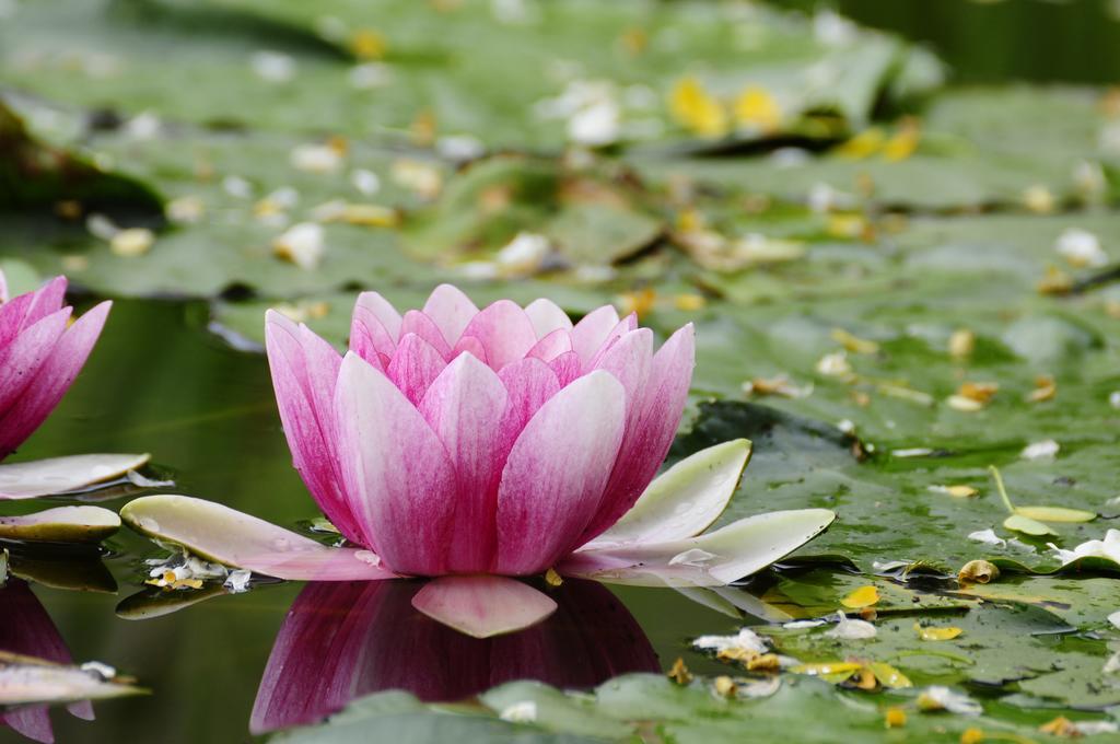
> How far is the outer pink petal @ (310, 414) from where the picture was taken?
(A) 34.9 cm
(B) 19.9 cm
(A) 34.9 cm
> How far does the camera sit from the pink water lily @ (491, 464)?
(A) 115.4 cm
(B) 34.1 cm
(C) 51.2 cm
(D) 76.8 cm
(B) 34.1 cm
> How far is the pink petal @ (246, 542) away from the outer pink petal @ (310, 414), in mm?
27 mm.
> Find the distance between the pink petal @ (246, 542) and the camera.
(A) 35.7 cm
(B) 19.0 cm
(A) 35.7 cm
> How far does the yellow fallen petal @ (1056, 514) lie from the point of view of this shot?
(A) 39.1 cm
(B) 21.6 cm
(A) 39.1 cm
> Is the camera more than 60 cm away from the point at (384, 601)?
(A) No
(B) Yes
(A) No
